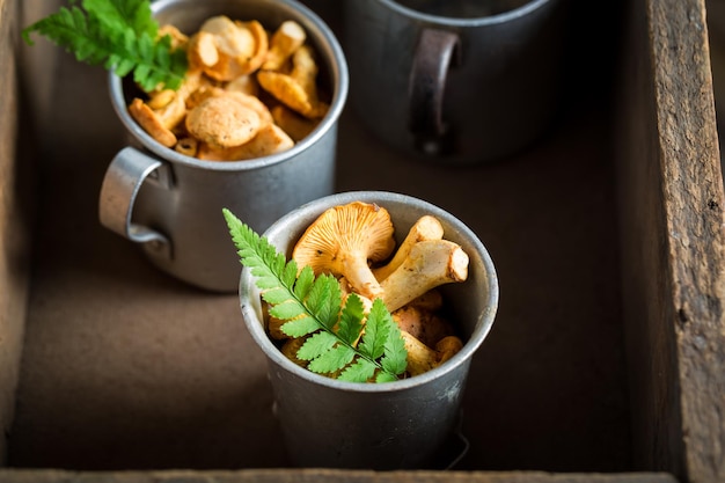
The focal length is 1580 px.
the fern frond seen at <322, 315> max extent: 0.08 metres
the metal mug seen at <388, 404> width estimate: 0.08 metres
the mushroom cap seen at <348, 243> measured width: 0.04 metres
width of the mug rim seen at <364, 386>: 0.08 metres
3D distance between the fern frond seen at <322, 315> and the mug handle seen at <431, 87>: 0.13 metres
